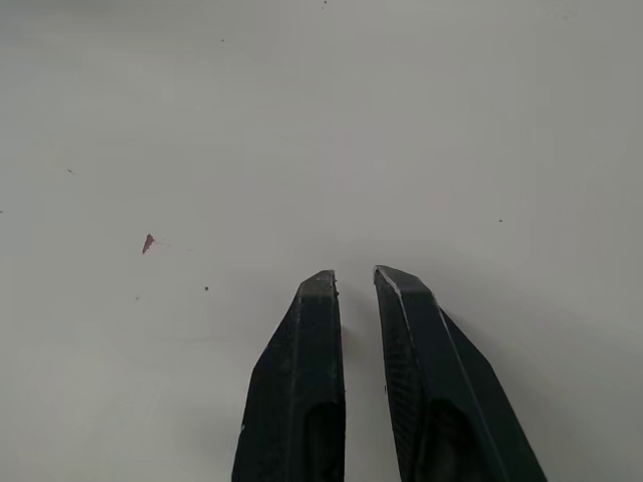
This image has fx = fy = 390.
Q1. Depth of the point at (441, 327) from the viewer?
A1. 3 in

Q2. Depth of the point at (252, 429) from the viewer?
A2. 2 in

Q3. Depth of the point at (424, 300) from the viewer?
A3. 3 in

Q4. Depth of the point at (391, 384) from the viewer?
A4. 3 in

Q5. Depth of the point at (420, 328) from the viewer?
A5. 3 in

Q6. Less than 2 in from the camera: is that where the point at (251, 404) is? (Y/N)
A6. N

